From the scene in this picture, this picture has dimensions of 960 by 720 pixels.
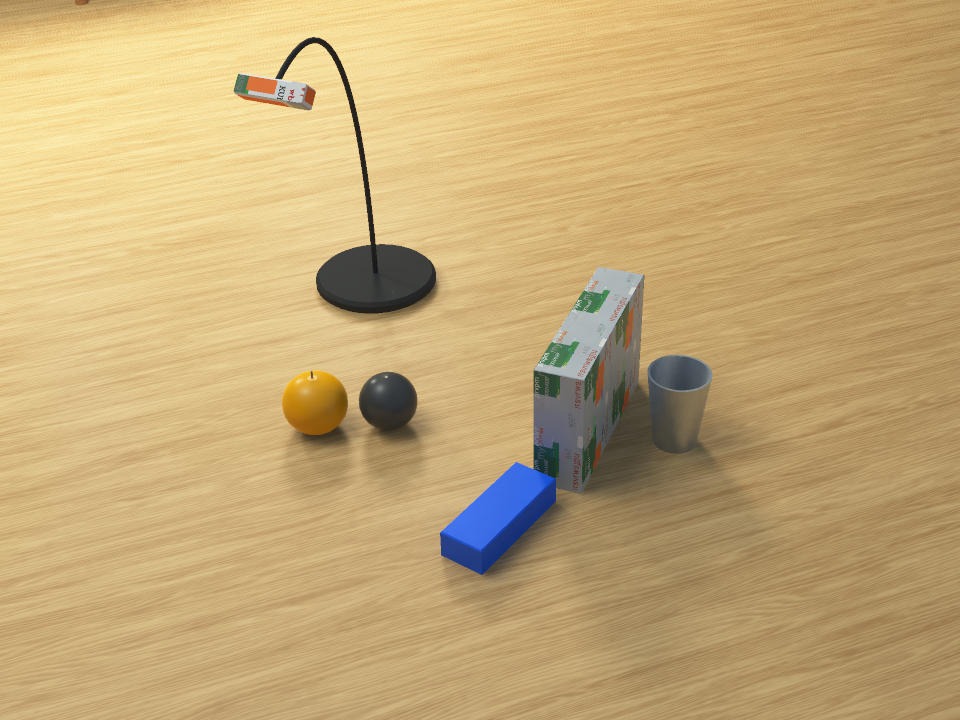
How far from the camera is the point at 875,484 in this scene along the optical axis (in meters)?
1.476

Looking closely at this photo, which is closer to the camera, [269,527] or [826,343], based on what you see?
[269,527]

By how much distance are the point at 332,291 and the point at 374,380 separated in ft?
0.970

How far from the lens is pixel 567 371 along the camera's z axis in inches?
55.01

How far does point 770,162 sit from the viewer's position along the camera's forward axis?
7.018 ft

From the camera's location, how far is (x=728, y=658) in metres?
1.270

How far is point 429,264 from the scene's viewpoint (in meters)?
1.861

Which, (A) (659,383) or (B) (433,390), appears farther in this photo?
(B) (433,390)

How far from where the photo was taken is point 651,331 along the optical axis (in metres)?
1.740

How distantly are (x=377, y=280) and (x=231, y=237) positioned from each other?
0.282 m

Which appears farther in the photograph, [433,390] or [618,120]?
[618,120]

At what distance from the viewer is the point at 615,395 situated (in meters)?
1.537

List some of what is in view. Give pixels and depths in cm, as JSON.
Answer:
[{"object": "block", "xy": [498, 518], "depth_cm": 139.1}, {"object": "box", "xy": [587, 378], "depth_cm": 139.4}]

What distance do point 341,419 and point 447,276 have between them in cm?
38.2

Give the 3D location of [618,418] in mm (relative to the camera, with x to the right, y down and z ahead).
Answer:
(166, 70, 1577)

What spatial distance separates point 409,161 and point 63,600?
1.046 metres

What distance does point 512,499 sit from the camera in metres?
1.416

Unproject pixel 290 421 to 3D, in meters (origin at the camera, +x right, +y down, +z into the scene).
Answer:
(-0.222, 0.072, 1.547)
